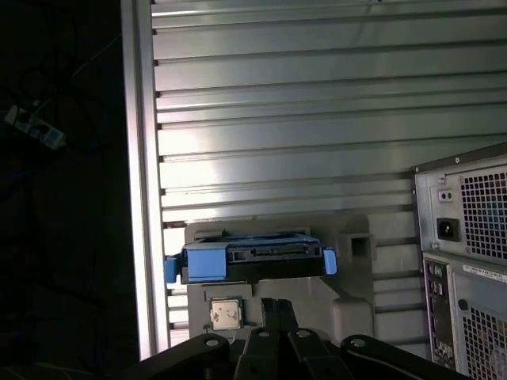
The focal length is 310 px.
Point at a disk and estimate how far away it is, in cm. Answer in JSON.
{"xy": [249, 261], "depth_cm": 21.9}
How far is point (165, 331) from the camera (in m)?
0.366
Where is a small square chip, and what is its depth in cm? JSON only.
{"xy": [226, 313], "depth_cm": 34.9}
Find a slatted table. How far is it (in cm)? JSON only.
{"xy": [317, 119], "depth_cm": 38.2}
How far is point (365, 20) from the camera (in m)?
0.389
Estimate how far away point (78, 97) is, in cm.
120.2
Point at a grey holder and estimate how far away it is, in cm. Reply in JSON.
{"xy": [352, 305], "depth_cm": 22.9}
